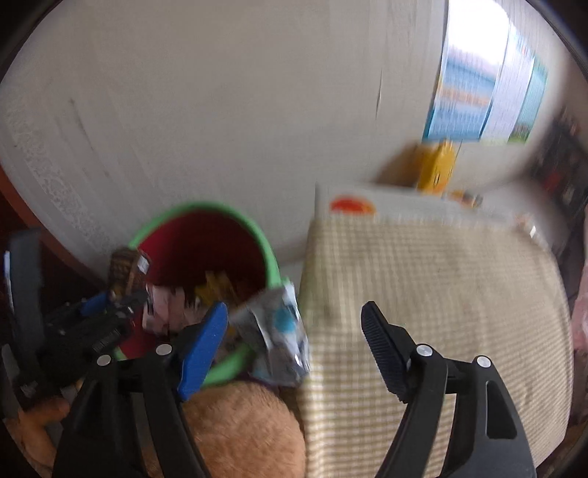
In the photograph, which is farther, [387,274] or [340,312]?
[387,274]

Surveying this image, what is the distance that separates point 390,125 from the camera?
47.5 centimetres

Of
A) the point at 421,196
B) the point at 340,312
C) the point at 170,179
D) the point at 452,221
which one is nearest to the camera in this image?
the point at 340,312

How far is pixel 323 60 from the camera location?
306 mm

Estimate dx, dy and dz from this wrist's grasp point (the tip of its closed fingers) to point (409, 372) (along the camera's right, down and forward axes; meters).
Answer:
(0.040, 0.008, -0.065)

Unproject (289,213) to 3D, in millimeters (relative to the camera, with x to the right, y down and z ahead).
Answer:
(-13, -95, 610)

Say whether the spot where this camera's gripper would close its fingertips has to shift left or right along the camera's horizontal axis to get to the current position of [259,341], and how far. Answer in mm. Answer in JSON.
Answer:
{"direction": "left", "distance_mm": 32}

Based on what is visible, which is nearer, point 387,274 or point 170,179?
point 387,274

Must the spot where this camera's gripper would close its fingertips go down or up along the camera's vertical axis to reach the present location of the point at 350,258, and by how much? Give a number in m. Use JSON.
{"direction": "up", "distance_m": 0.024}

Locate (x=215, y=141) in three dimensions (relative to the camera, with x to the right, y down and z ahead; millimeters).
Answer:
(-151, -203, 377)

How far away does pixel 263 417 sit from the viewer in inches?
5.35

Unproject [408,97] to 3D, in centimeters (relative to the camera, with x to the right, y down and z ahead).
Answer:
(27.9, -36.9, 41.1)

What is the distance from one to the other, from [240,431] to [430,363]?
13.8cm

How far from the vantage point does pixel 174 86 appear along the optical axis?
0.259 m

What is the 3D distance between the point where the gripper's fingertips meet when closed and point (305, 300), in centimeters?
11.5

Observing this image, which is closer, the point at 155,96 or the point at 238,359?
the point at 238,359

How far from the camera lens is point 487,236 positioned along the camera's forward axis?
0.921 ft

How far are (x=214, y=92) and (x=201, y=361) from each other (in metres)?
0.393

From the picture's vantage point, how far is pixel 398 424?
0.159 metres

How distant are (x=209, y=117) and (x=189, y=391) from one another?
40.8 cm

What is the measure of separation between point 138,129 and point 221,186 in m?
0.223

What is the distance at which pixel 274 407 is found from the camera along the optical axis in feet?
0.504

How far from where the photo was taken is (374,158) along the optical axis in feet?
1.808

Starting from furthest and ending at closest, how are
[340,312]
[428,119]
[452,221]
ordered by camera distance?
[428,119] → [452,221] → [340,312]

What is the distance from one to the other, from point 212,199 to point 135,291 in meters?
0.340

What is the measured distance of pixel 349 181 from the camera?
59.1cm

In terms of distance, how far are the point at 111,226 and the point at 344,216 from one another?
52.3 cm
